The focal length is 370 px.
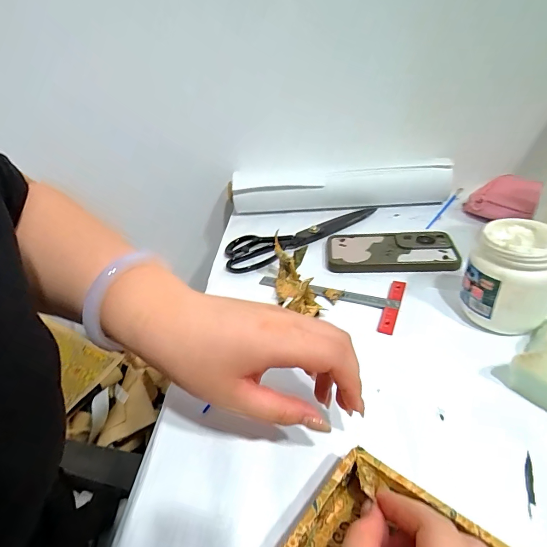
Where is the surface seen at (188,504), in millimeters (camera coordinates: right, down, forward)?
(-60, 162, 258)

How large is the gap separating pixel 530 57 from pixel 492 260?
18.45 inches

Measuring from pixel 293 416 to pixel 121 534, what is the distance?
0.141 metres

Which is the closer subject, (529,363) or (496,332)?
(529,363)

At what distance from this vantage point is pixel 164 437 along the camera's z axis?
0.996 ft

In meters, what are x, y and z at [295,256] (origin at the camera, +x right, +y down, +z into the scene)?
(0.026, -0.020, 0.439)

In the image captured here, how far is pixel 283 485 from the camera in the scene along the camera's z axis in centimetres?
26.3

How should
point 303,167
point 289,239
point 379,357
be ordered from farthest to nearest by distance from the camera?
1. point 303,167
2. point 289,239
3. point 379,357

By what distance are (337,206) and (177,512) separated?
0.478 m

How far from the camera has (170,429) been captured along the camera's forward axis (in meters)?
0.308

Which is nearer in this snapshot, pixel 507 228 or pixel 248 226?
pixel 507 228

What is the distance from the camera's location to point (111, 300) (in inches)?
10.69

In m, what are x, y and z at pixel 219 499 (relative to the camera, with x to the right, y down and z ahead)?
(-0.038, 0.159, 0.258)

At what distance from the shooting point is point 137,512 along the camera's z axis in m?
0.258

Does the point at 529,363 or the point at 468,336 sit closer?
the point at 529,363

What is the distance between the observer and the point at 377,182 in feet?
1.941

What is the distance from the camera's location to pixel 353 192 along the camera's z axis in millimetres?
617

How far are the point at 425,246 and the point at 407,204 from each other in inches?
5.82

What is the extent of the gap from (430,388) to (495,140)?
78.3 cm

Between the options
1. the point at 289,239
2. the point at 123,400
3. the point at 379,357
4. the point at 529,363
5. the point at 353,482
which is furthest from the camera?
the point at 123,400

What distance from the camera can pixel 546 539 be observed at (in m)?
0.223

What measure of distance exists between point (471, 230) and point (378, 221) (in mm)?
131

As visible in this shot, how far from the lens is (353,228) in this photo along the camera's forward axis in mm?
555
